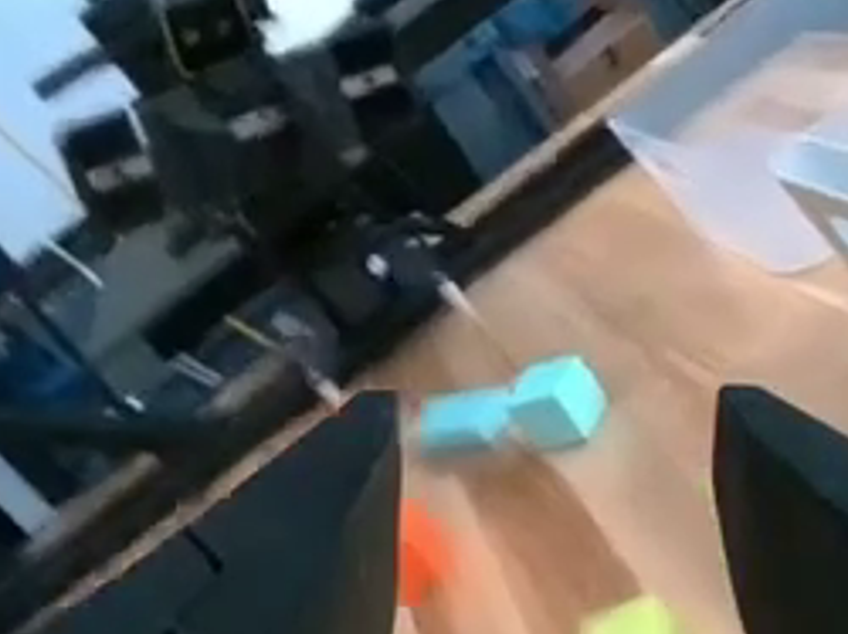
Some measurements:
To lose sight of the light blue block at (557, 405) as quickly as possible by panning, which way should the camera go, right or left?
Answer: left
Cutting the print down the middle and keeping only the right piece, would you still have most of the light blue block at (557, 405)?
Answer: yes
